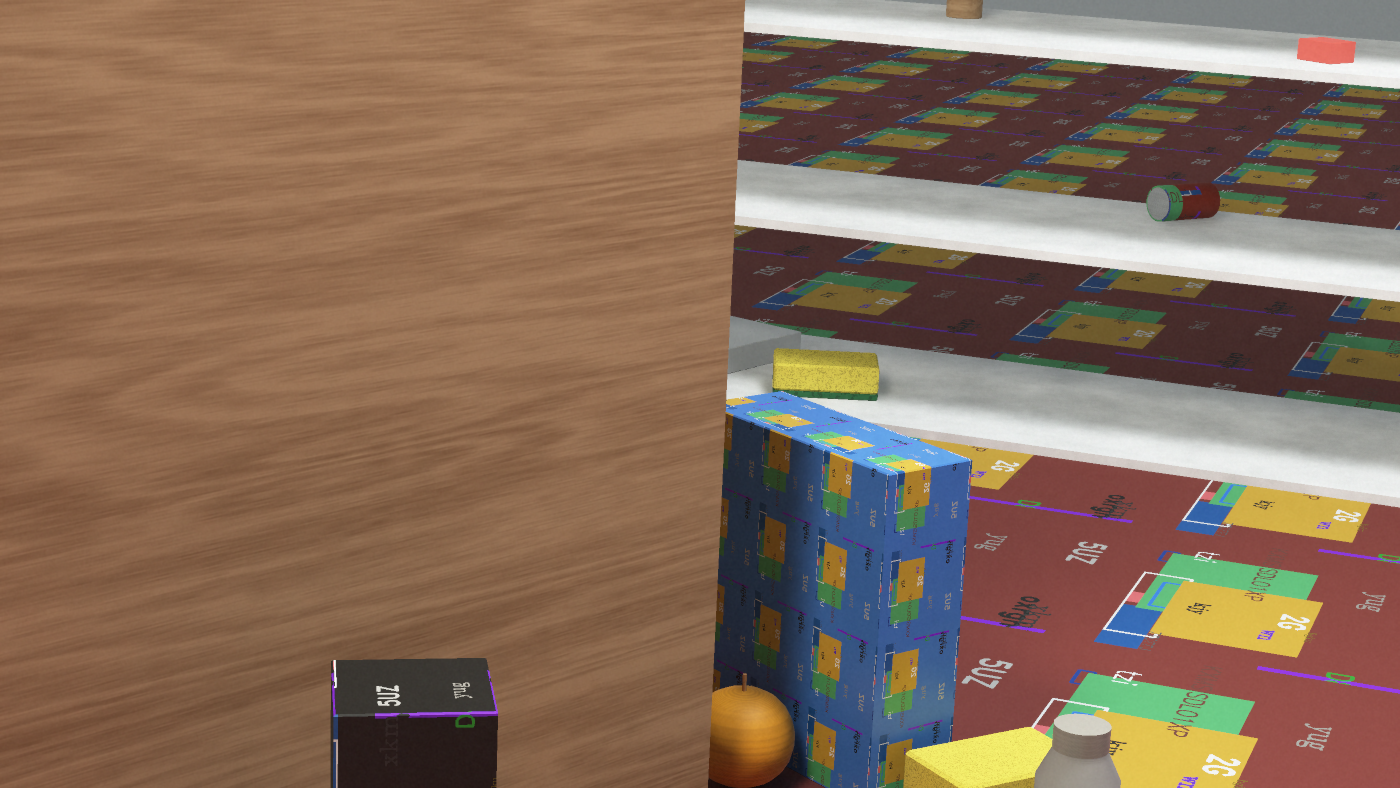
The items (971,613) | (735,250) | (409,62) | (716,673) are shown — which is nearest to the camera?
(409,62)

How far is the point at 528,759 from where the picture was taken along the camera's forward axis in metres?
1.272

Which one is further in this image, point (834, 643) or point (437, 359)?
point (834, 643)

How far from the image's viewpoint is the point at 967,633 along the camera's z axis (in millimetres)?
1710

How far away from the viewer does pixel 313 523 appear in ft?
3.725

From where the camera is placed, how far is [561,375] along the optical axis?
1.232 meters

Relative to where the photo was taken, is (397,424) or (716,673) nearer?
(397,424)

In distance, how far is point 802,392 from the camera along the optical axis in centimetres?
228.0

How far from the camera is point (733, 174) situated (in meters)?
1.293

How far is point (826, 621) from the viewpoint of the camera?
142.4 cm

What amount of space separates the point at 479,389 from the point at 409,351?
0.051 metres

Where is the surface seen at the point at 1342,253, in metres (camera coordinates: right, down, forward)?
(0.560, -0.122, 2.163)

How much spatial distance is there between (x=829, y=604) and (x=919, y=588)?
5.5 cm

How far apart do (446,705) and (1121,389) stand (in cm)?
143.1

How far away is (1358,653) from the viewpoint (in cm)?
170.5

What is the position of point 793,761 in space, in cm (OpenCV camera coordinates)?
(5.5, 21.7, 146.4)

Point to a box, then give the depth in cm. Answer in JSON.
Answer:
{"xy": [841, 583], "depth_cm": 140.9}

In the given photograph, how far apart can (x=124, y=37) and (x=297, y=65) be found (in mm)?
89
